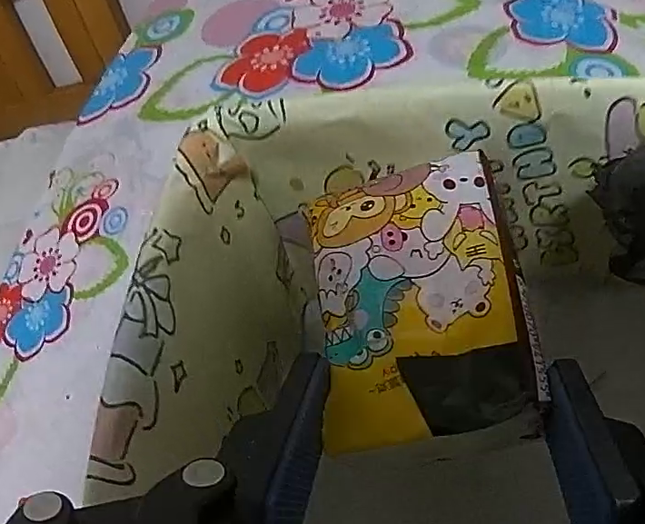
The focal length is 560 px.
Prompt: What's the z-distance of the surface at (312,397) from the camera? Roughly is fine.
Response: About 0.11 m

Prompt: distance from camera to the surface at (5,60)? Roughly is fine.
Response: About 0.68 m

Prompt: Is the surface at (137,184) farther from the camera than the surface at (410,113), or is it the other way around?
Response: The surface at (137,184)

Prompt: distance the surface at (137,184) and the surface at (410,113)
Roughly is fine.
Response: About 0.20 m

